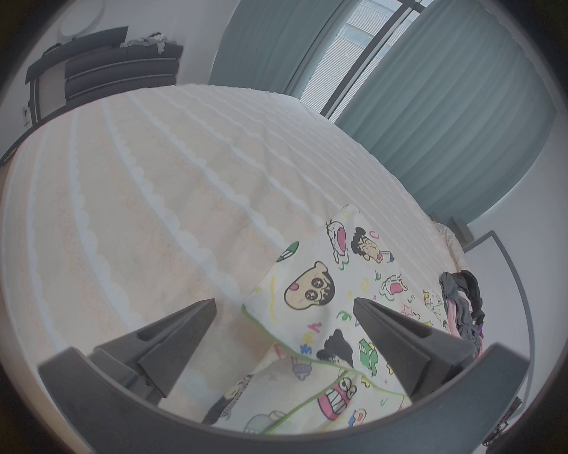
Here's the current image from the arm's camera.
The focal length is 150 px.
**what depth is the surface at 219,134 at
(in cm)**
24.0 cm

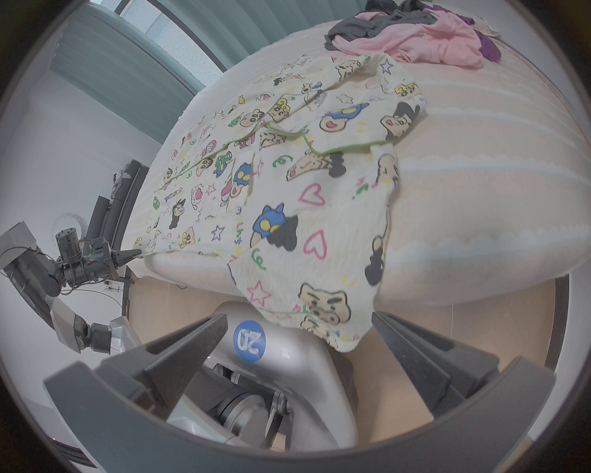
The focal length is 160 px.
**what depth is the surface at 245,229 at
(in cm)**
16.3 cm

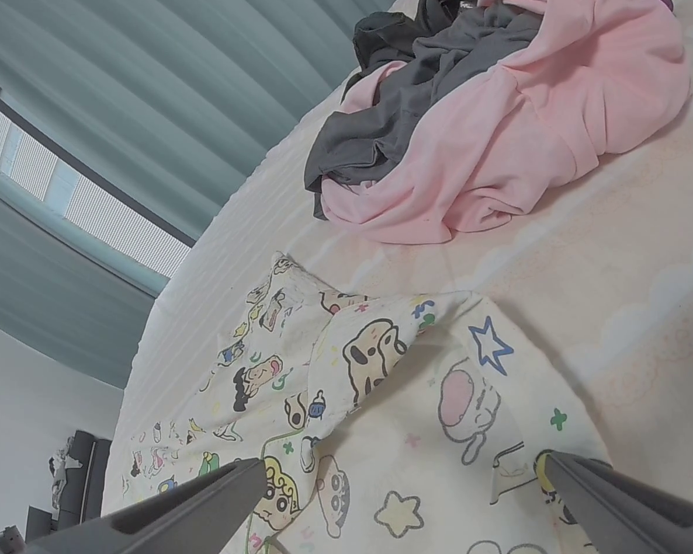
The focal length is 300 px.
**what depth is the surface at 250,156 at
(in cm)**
141.2 cm

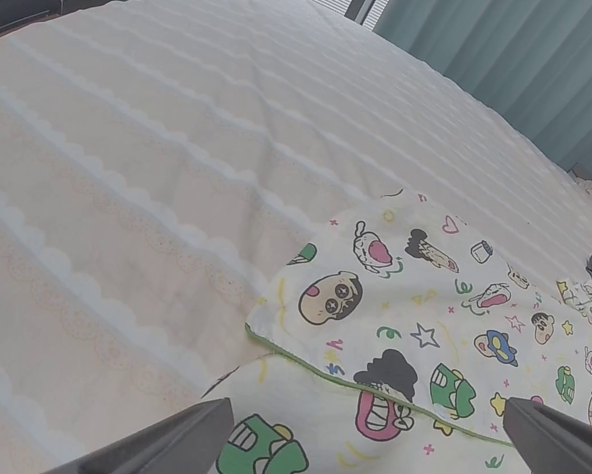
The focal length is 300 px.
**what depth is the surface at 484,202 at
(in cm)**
42.2 cm

